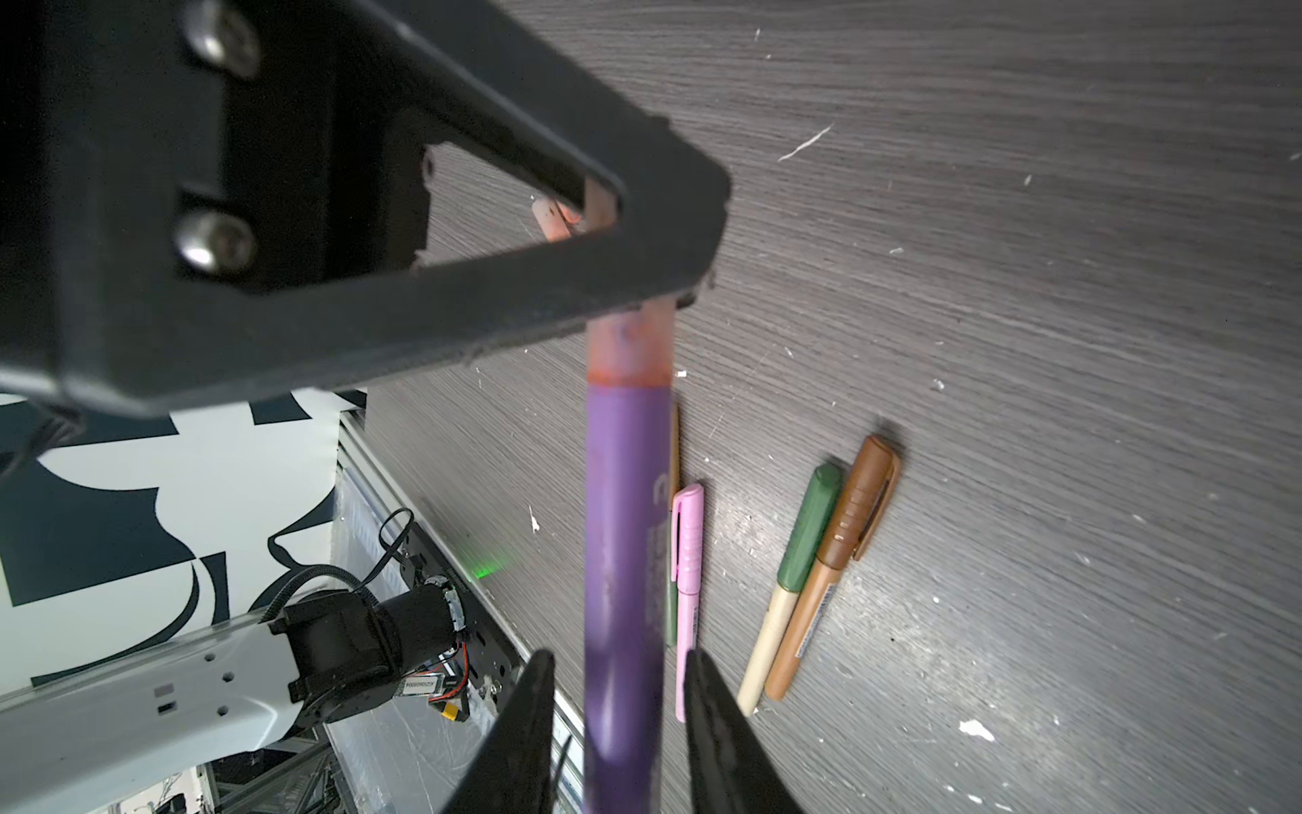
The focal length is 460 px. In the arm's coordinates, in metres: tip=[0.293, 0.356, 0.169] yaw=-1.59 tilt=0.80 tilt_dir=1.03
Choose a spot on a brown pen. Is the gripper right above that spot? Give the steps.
Brown pen: at (875, 476)
Spot straight below the gripper: (847, 511)
Error right in the image: about 0.010 m
Error up in the image: about 0.015 m
Image right, in the arm's axes = (cos(yaw), sin(yaw)) = (cos(-1.59), sin(-1.59)) = (-0.019, -1.000)
Image up, in the arm's axes = (-sin(yaw), cos(yaw)) = (1.000, -0.019)
Move = error right * image right + error up * image up = 0.010 * (-0.019, -1.000) + 0.015 * (1.000, -0.019) = (0.015, -0.010) m
Goal = tip + move = (0.293, 0.356) + (0.015, -0.010) = (0.308, 0.346) m
Length of the move = sqrt(0.015^2 + (-0.010)^2) = 0.018 m
Lined up (within 0.02 m)? 0.018 < 0.02, so yes
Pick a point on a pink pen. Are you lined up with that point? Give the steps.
Pink pen: at (689, 501)
Spot straight below the gripper: (847, 511)
Error right in the image: about -0.080 m
Error up in the image: about -0.012 m, after correcting for the viewing angle (in raw pixels, the point is above the landing spot)
Image right, in the arm's axes = (cos(yaw), sin(yaw)) = (cos(-1.59), sin(-1.59)) = (-0.019, -1.000)
Image up, in the arm's axes = (-sin(yaw), cos(yaw)) = (1.000, -0.019)
Move = error right * image right + error up * image up = -0.080 * (-0.019, -1.000) + (-0.012) * (1.000, -0.019) = (-0.010, 0.080) m
Goal = tip + move = (0.293, 0.356) + (-0.010, 0.080) = (0.283, 0.436) m
Length of the move = sqrt((-0.010)^2 + 0.080^2) = 0.081 m
Lined up (within 0.02 m)? 0.081 >= 0.02, so no
